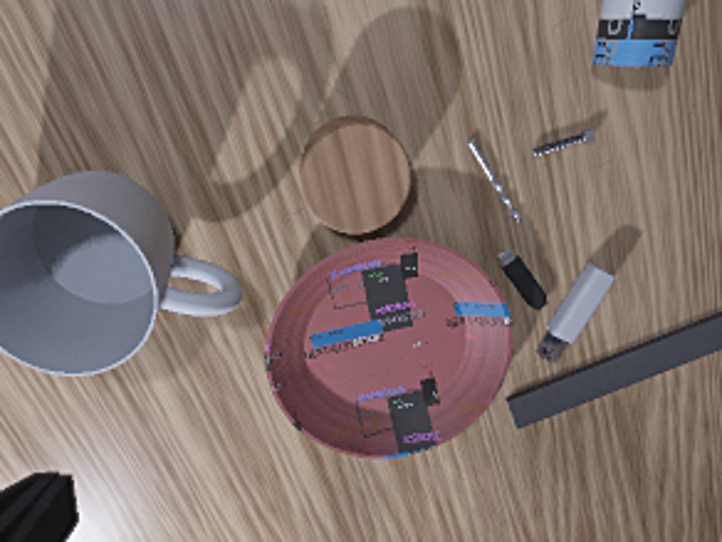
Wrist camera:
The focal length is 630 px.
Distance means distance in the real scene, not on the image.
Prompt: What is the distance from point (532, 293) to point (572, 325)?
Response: 0.028 m

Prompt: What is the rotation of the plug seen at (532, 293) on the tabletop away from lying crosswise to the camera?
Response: 52°

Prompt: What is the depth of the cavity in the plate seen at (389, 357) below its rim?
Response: 0.014 m

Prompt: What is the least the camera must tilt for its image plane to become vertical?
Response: 68°

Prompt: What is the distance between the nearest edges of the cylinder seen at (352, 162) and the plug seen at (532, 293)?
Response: 0.065 m

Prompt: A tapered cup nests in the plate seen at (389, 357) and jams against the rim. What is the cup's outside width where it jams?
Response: 0.128 m

